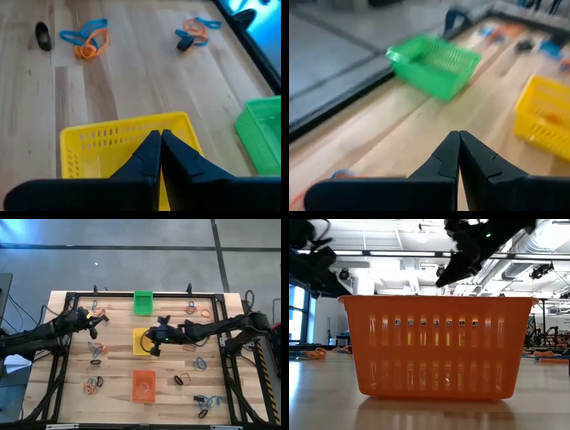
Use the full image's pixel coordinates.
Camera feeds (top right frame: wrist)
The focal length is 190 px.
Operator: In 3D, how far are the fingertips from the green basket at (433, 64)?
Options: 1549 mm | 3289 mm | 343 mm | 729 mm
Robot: 343 mm
